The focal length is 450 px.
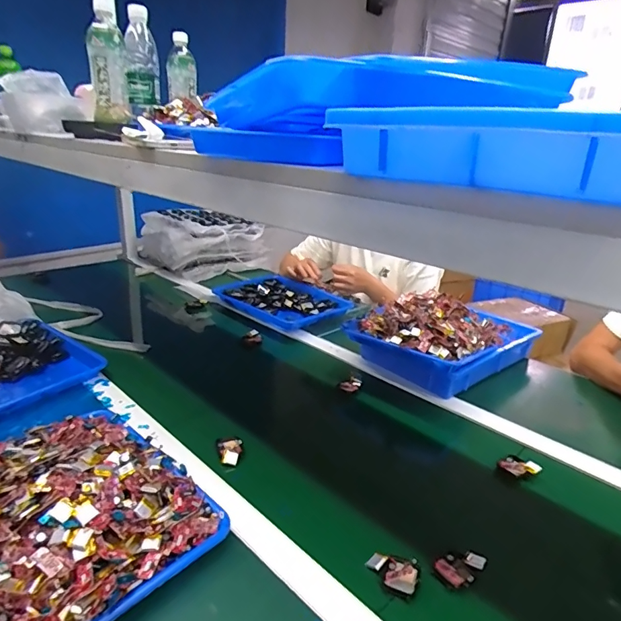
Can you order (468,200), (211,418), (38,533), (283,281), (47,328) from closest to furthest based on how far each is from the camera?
(468,200) < (38,533) < (211,418) < (47,328) < (283,281)

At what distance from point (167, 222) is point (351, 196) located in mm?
1216

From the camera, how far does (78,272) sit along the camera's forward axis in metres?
1.417

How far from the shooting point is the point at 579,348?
0.954 metres

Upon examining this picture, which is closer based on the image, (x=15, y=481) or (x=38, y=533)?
(x=38, y=533)

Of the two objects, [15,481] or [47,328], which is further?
[47,328]

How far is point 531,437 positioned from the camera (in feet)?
2.402

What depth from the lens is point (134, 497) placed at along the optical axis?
514mm

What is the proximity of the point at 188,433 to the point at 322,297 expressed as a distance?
1.948ft

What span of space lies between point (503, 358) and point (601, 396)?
0.183 metres

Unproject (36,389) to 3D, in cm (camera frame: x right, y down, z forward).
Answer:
(-47.7, 13.8, 78.8)

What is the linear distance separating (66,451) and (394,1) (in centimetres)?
274.7

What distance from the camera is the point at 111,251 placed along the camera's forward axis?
2.065 meters

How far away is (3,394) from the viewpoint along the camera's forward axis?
2.520ft

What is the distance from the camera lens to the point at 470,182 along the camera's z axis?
27.3 cm

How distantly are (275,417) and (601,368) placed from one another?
5.213 feet

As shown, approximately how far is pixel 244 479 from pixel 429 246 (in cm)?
45.8

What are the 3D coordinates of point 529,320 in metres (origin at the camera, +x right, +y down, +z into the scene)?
(1.136, 0.051, 2.350)

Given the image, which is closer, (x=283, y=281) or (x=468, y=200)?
(x=468, y=200)

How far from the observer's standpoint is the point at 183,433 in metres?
0.698

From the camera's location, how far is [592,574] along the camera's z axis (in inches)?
34.79

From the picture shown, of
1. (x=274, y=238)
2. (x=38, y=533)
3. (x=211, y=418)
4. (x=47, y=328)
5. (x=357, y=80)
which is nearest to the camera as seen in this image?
(x=357, y=80)

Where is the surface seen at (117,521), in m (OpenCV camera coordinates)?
(-0.199, 0.217, 0.465)
